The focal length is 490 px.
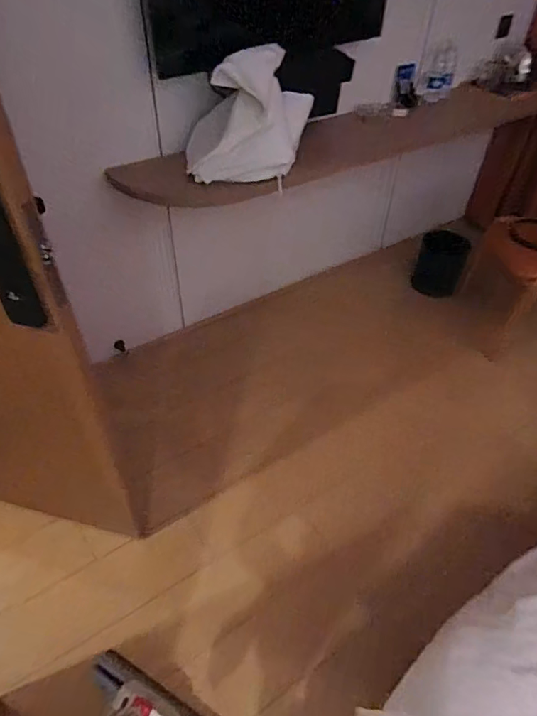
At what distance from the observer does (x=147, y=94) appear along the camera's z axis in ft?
4.881

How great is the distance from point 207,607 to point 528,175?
2.385 metres

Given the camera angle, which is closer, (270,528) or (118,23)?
(118,23)

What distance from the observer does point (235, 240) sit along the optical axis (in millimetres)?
2435

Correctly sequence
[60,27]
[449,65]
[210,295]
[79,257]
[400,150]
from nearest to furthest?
[60,27], [79,257], [449,65], [400,150], [210,295]

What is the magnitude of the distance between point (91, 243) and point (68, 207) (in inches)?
6.32

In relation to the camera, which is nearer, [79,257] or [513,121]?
[79,257]

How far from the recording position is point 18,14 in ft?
3.778

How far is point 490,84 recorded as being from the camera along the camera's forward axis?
209.0 cm

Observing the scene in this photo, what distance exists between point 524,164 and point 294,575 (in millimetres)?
2176

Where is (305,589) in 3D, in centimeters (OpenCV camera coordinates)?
(10.5, 66.6, 140.2)

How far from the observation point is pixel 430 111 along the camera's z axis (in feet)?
6.903

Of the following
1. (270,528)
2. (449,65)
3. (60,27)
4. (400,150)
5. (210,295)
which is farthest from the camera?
(210,295)

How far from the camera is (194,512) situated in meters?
1.647

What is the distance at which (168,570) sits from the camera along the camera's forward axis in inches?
57.99

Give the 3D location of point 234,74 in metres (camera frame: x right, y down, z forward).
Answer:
(-0.097, -0.796, 1.369)

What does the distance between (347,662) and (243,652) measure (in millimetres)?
276

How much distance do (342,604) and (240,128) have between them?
1.401m

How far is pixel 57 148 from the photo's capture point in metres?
1.448

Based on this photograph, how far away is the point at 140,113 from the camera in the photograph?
1.515 meters

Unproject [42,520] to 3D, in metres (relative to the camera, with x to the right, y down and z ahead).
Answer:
(-0.759, 0.545, 1.634)

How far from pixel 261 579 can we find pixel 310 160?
5.893 ft

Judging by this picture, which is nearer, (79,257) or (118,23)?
(118,23)
